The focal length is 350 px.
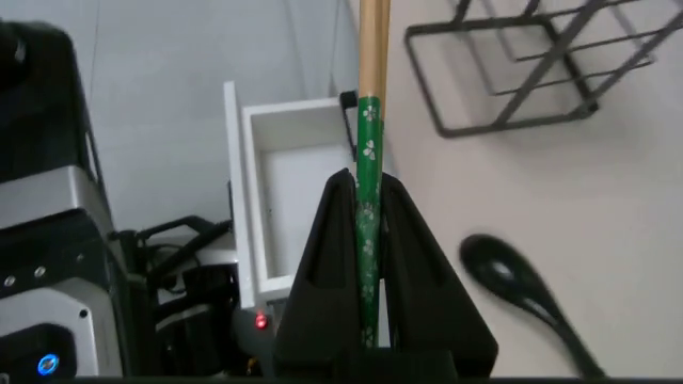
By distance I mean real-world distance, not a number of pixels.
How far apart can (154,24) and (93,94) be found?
356mm

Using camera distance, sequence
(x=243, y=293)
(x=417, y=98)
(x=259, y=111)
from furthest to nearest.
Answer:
(x=259, y=111), (x=243, y=293), (x=417, y=98)

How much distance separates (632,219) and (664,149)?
8.6cm

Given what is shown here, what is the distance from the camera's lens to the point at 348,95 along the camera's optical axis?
17.33 inches

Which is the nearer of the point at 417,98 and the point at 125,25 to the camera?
the point at 417,98

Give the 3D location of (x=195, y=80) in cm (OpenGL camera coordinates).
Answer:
(-50.0, 40.3, -121.3)

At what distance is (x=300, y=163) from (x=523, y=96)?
51.2cm

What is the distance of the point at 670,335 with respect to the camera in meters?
0.24

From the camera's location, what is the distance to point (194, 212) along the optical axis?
1044mm

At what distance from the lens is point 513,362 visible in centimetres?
22.4

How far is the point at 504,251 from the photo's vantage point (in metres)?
0.23

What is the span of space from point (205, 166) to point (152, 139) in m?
0.22

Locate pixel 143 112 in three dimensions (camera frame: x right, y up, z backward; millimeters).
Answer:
(-667, 283, -1180)

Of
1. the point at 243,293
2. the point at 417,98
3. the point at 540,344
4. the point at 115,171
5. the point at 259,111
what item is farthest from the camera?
the point at 115,171

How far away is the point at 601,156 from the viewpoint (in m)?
0.29

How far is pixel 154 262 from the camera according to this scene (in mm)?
748

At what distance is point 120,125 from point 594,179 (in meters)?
1.32

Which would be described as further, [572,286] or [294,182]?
[294,182]

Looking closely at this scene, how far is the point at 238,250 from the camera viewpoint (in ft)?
1.58

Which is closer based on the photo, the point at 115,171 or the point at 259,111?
the point at 259,111

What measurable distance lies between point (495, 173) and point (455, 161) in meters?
0.03

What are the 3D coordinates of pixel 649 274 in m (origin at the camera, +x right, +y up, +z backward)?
(0.234, -0.060, -0.255)

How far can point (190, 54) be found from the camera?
1.25 meters
